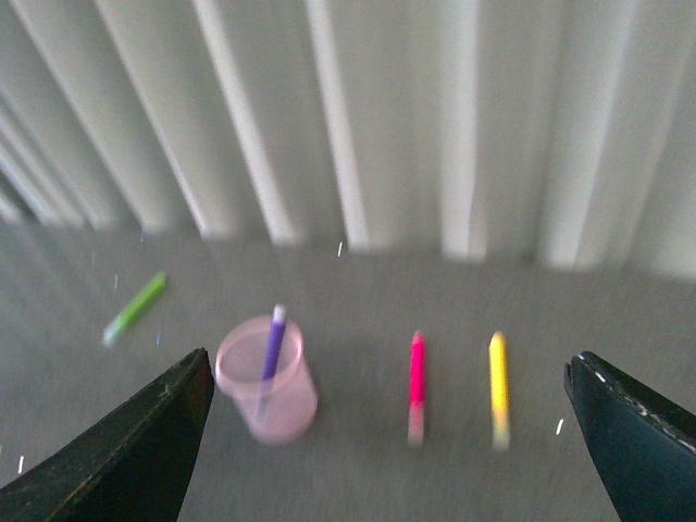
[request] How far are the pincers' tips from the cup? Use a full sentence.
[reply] The cup sits 34.9cm from the gripper's fingertips.
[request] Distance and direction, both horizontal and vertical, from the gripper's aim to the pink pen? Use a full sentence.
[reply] Lining up the fingers on the pink pen means moving them 6.6cm to the right and 28.5cm down.
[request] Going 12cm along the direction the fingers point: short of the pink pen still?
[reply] Yes
